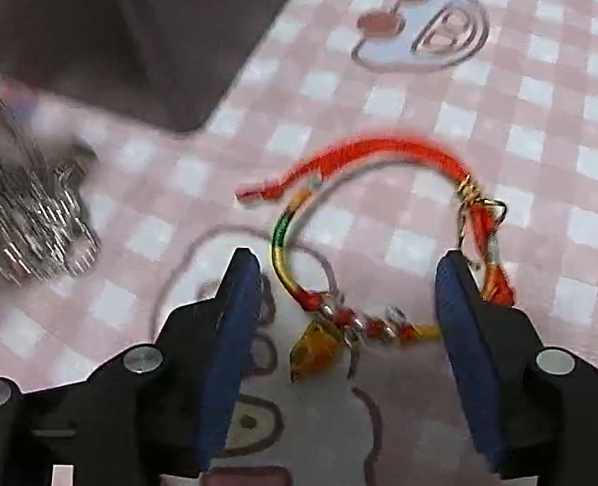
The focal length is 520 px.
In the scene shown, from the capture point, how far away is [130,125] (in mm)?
176

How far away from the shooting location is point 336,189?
0.505ft

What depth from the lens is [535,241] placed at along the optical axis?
13.8 centimetres

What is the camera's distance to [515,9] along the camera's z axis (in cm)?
18.0

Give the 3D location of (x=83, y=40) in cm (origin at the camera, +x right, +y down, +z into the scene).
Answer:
(-6.8, -5.9, 14.2)

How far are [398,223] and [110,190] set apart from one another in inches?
3.67

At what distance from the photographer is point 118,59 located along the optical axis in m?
0.144

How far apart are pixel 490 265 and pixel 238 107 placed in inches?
3.84

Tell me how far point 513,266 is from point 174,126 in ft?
0.375

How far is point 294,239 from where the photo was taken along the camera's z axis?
14.8 cm

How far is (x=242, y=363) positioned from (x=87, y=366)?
6.2 cm

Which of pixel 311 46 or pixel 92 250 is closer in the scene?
pixel 92 250

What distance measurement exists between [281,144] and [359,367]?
0.245ft

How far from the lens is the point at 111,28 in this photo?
5.17 inches

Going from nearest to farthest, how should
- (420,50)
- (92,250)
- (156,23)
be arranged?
(156,23)
(92,250)
(420,50)

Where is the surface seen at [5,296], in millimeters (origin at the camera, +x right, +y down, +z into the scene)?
(-96, 22, 151)

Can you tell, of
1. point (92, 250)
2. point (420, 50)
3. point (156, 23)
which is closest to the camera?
point (156, 23)

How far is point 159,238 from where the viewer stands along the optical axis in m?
0.154

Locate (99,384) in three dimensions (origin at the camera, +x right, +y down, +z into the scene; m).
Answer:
(-0.033, 0.024, 0.080)

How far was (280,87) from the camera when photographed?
0.175 m

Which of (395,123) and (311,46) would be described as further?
(311,46)

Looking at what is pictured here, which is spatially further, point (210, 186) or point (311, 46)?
point (311, 46)

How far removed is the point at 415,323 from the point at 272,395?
0.041m
